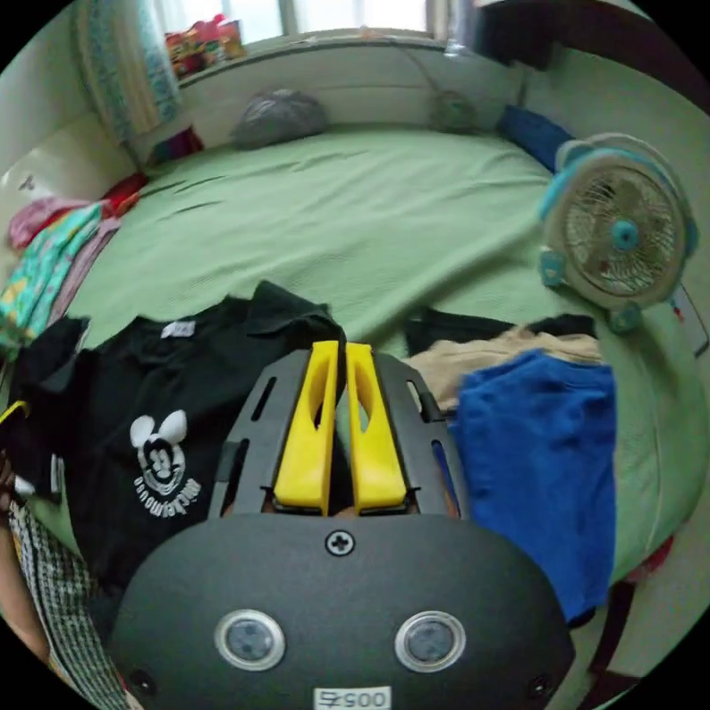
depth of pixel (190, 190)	67 cm.
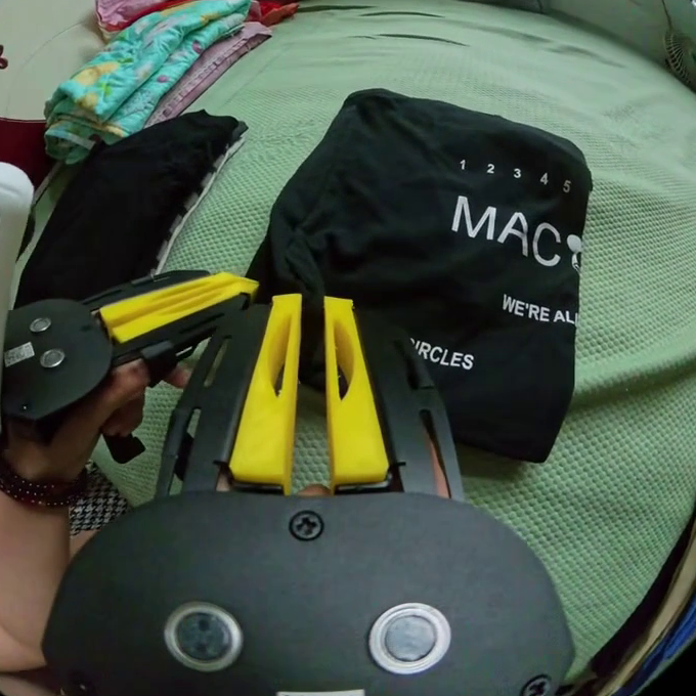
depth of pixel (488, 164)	22 cm.
